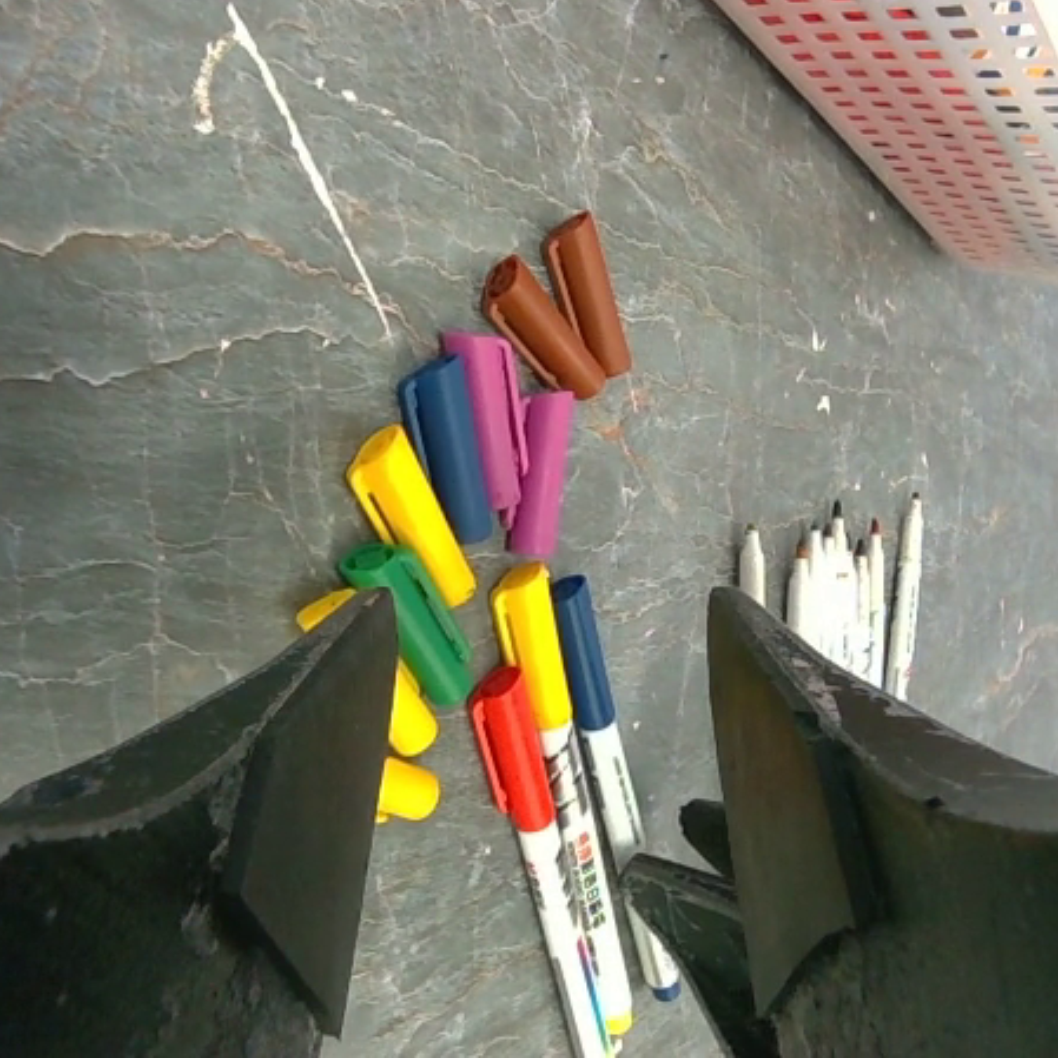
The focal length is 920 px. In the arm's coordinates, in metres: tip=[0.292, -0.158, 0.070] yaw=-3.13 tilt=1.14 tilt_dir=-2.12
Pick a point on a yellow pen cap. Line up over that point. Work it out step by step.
Yellow pen cap: pixel (389, 481)
Spot straight below the gripper: (330, 585)
Error right in the image ≈ 0.006 m
Error up in the image ≈ 0.022 m
Image right, in the arm's axes = (cos(yaw), sin(yaw)) = (cos(-3.13), sin(-3.13)) = (-1.000, -0.012)
Image up, in the arm's axes = (-sin(yaw), cos(yaw)) = (0.012, -1.000)
Move = error right × image right + error up × image up = 0.006 × (-1.000, -0.012) + 0.022 × (0.012, -1.000) = (-0.006, -0.022) m
New position = tip + move = (0.292, -0.158) + (-0.006, -0.022) = (0.286, -0.180) m
Length of the move = √((-0.006)² + (-0.022)²) = 0.023 m
Lined up before moving (within 0.02 m)? 0.023 ≥ 0.02, so no
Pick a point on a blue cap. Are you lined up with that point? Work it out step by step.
Blue cap: pixel (573, 592)
Spot straight below the gripper: (330, 585)
Error right in the image ≈ 0.066 m
Error up in the image ≈ -0.006 m
Image right, in the arm's axes = (cos(yaw), sin(yaw)) = (cos(-3.13), sin(-3.13)) = (-1.000, -0.012)
Image up, in the arm's axes = (-sin(yaw), cos(yaw)) = (0.012, -1.000)
Move = error right × image right + error up × image up = 0.066 × (-1.000, -0.012) + (-0.006) × (0.012, -1.000) = (-0.066, 0.005) m
New position = tip + move = (0.292, -0.158) + (-0.066, 0.005) = (0.226, -0.153) m
Length of the move = √((-0.066)² + 0.005²) = 0.066 m
Lined up (within 0.02 m)? 0.066 ≥ 0.02, so no
